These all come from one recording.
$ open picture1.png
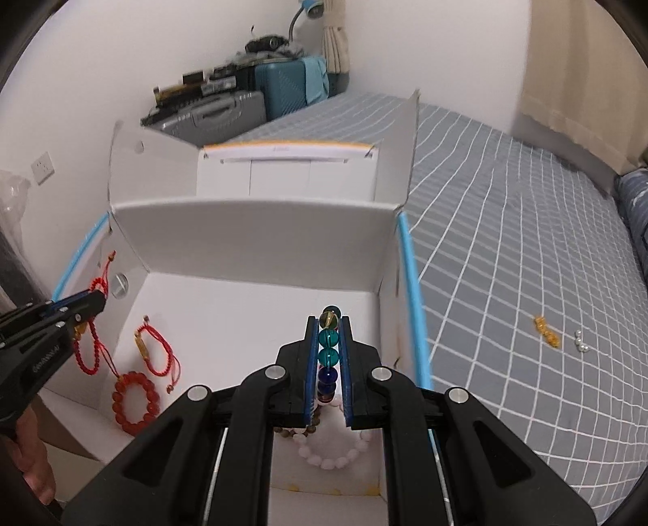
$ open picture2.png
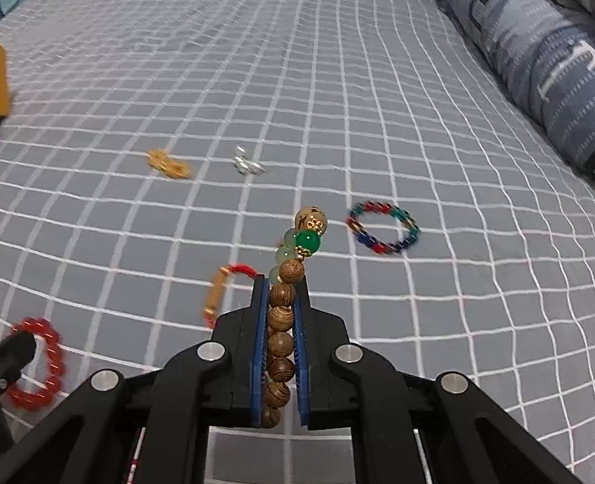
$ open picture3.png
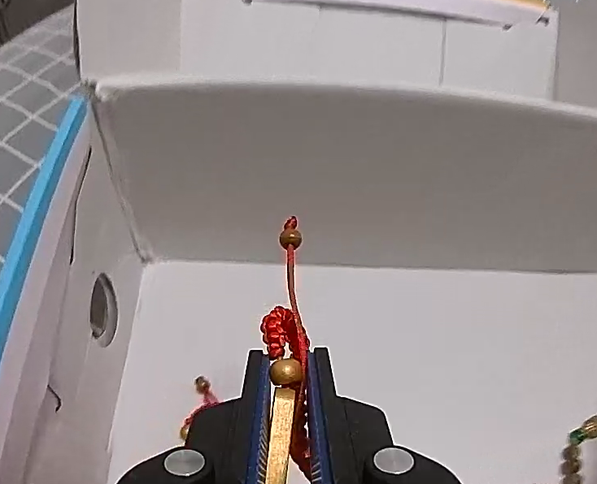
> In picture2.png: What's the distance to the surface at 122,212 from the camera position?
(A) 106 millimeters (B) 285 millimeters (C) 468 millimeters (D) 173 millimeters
B
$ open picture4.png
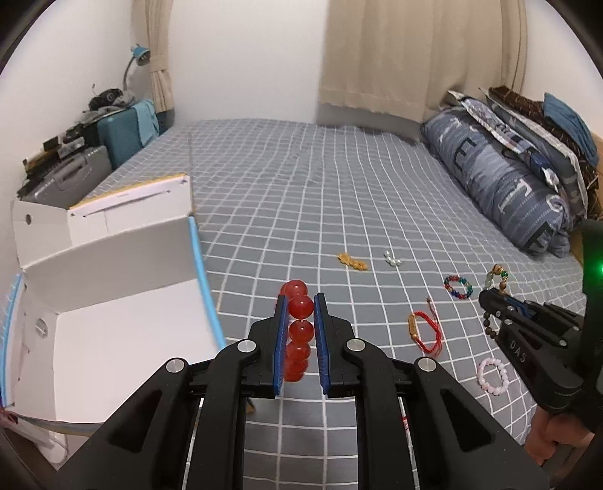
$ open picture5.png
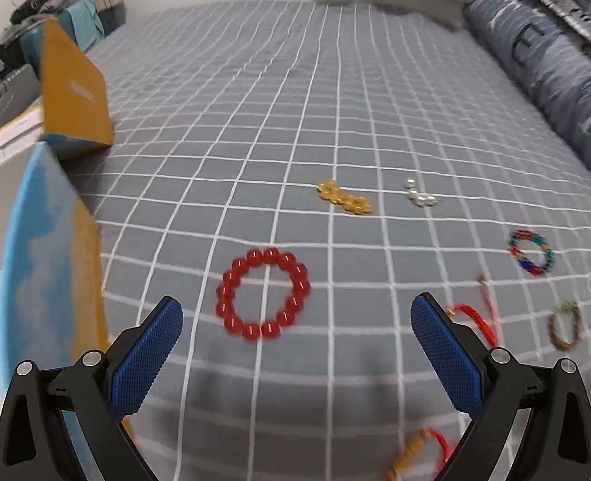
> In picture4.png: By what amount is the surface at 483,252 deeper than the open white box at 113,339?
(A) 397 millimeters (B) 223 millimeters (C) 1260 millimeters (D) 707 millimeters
B
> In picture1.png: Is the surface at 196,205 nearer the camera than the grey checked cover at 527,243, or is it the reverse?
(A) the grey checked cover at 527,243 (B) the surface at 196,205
B
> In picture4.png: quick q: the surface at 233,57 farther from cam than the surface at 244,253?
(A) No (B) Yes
B
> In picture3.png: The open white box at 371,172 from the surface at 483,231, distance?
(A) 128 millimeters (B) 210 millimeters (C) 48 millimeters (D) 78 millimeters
D
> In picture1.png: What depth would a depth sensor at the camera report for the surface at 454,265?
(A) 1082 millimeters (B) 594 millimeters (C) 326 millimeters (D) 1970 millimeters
C
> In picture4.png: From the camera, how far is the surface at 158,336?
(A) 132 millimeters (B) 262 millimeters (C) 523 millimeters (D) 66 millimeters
B
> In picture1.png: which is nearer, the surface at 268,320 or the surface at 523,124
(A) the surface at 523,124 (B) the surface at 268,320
B
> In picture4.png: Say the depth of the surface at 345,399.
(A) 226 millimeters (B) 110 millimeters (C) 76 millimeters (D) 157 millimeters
A
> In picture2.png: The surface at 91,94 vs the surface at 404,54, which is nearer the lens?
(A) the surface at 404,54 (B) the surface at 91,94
B
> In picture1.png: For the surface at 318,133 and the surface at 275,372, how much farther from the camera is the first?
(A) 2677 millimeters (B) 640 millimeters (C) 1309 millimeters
B
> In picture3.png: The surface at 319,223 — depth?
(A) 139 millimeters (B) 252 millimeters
B
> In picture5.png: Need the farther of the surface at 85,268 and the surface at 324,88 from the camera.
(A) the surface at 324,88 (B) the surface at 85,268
A
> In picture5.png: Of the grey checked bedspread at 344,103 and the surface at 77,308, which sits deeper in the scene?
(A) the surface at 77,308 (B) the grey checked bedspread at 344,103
B
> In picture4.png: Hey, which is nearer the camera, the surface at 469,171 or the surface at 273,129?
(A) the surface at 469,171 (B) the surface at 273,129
A
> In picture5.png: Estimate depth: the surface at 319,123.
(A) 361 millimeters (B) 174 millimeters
A
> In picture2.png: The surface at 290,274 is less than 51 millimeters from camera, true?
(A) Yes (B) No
B
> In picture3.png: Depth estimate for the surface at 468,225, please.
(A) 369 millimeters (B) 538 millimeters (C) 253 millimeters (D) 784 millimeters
C
